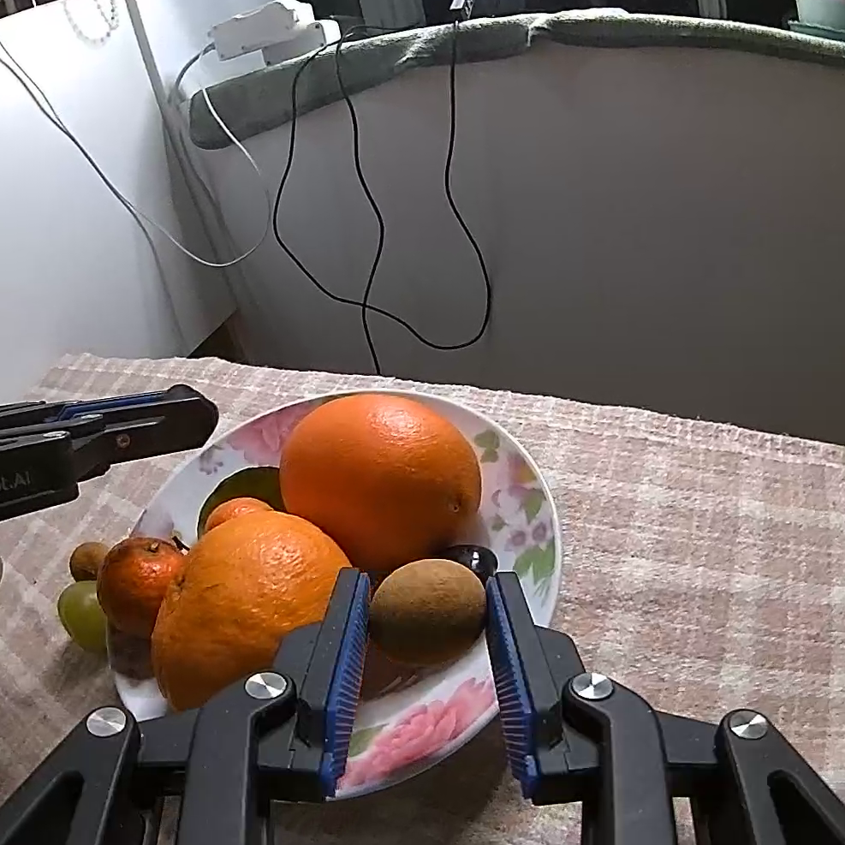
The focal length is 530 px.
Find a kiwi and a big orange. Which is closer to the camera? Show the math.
Kiwi: pixel (427, 612), depth: about 11.1 cm
Big orange: pixel (380, 482), depth: about 16.1 cm
Comparison: 11.1 < 16.1
Answer: kiwi
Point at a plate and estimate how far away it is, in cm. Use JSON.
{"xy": [526, 512], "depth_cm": 18.3}
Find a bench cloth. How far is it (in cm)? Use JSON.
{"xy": [761, 563], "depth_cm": 17.5}
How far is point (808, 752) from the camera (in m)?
0.119
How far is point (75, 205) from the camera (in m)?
0.448
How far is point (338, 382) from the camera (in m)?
0.316
